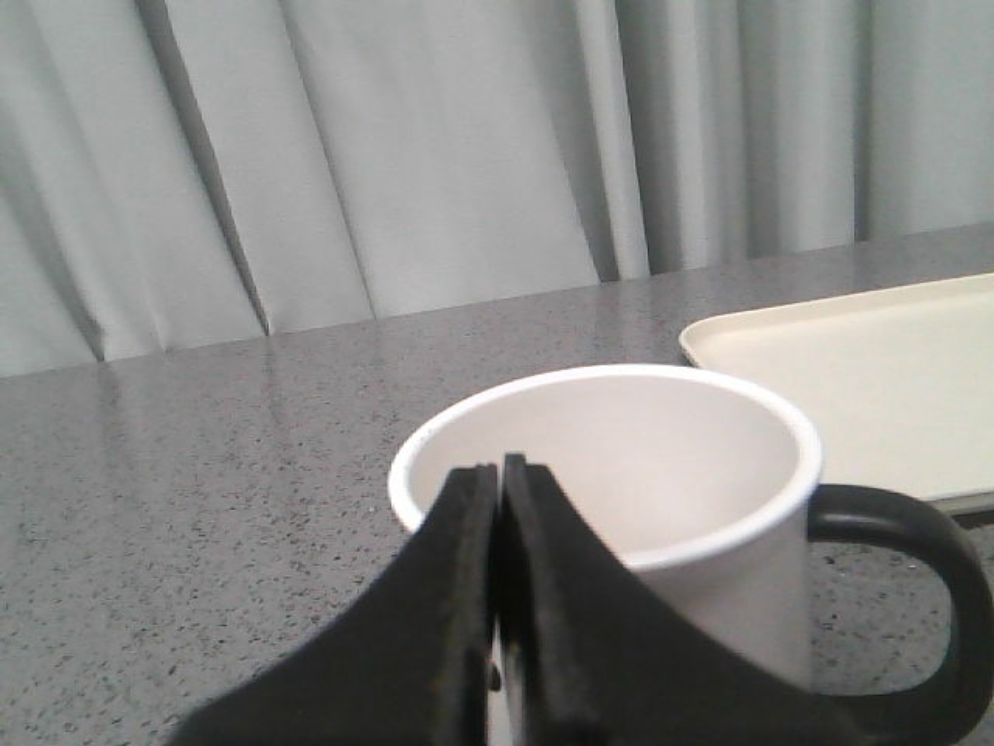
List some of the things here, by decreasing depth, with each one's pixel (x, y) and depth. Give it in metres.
- white curtain: [174, 173], 0.587 m
- beige tray: [896, 384], 0.371 m
- white mug: [702, 484], 0.198 m

